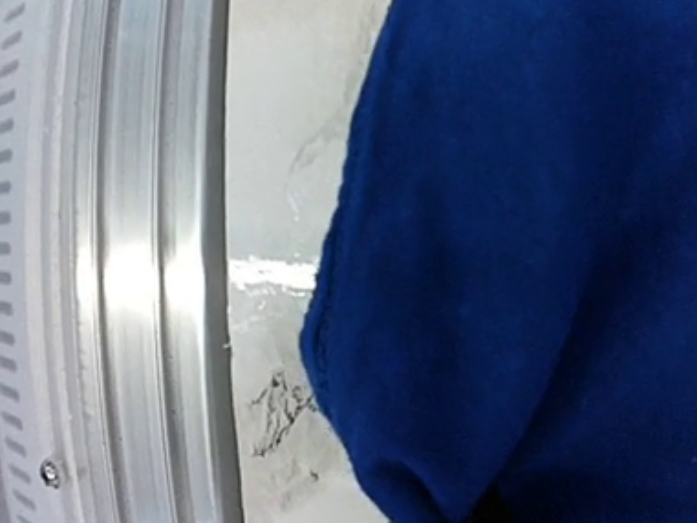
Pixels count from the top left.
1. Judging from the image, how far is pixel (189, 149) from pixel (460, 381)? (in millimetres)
It comes to 92 millimetres.
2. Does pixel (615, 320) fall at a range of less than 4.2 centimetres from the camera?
no
